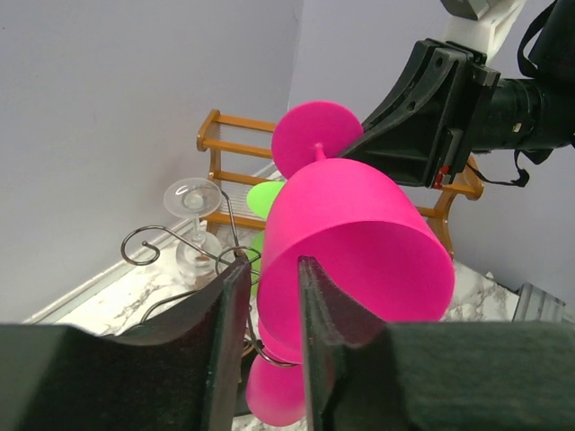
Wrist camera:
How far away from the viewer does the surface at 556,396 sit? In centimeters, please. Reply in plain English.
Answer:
It's about 3.0 cm away.
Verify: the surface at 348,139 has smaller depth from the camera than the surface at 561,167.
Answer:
yes
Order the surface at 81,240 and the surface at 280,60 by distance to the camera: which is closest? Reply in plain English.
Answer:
It looks like the surface at 81,240 is nearer.
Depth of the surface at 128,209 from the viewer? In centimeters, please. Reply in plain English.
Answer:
Approximately 71.4 cm.
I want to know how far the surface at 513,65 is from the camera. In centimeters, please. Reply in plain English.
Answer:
It's 63.1 cm away.
